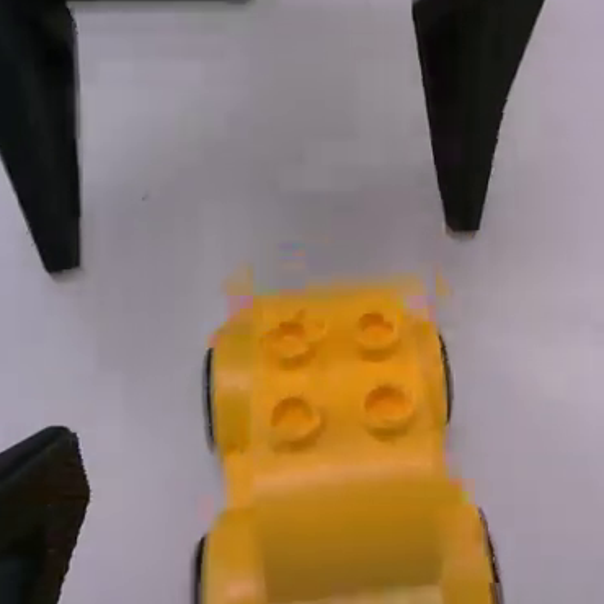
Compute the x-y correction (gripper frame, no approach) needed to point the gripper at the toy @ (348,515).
left: 7 millimetres; down: 21 millimetres
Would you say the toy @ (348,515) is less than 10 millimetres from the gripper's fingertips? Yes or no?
no
